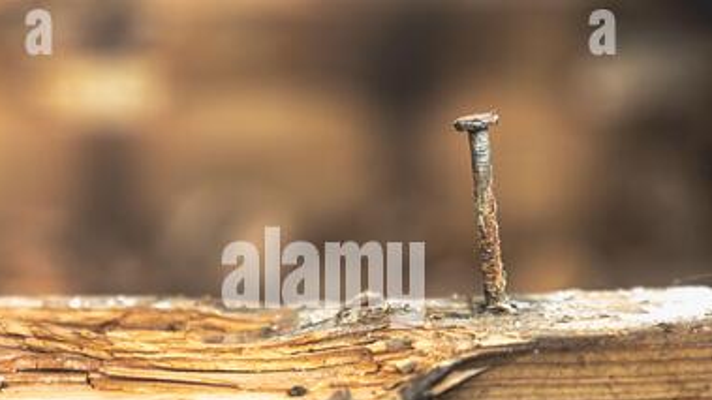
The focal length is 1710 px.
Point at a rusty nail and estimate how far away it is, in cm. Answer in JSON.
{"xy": [485, 207], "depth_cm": 32.2}
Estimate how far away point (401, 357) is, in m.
0.306
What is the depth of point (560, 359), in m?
0.301
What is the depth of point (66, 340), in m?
0.321
